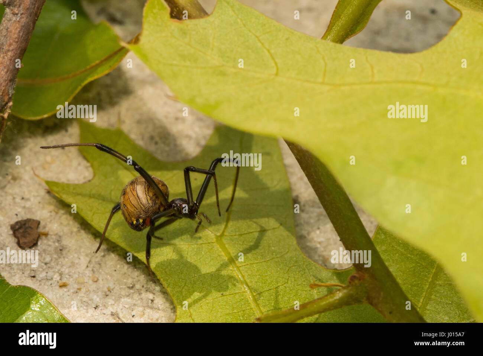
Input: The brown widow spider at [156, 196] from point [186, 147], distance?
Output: They're about 1.6 cm apart.
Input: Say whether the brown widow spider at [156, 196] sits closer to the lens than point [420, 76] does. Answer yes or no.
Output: No.
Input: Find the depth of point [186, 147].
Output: Estimated at 10.9 cm.
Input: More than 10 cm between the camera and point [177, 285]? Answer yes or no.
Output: No.
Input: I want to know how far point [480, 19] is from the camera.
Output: Somewhere near 7.1 cm.
